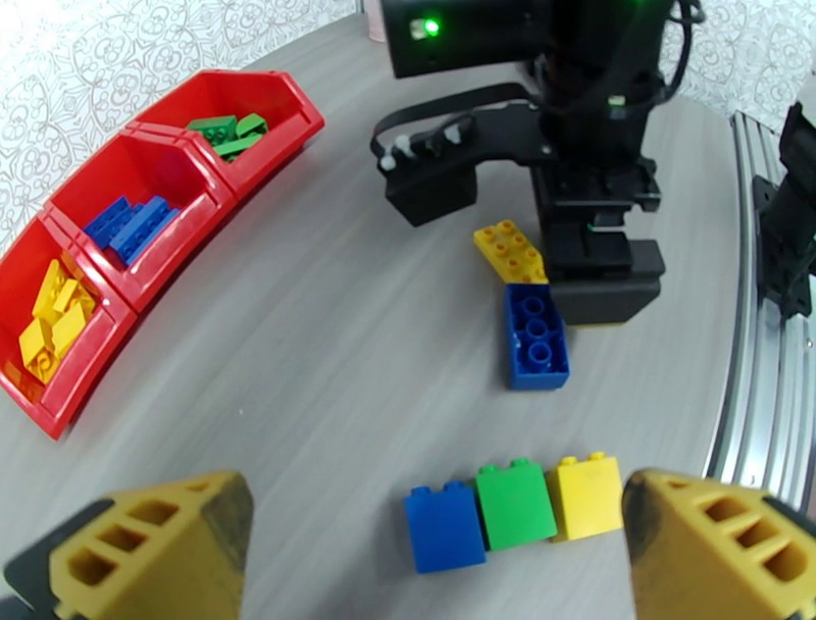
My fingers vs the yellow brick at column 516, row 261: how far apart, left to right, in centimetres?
right: 5.9
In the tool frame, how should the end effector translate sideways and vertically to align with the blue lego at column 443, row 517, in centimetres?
right: 0.5, down: 8.5
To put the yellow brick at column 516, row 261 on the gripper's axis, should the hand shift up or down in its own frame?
down
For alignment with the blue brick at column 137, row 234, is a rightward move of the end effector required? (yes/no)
No
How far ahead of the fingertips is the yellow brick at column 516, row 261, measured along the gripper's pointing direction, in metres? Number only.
0.206
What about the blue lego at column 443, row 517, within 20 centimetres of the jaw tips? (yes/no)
Yes
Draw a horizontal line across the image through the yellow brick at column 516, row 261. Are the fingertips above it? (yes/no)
No
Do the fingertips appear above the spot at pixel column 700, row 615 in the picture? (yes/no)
Yes
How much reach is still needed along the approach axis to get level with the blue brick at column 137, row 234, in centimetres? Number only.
22.3
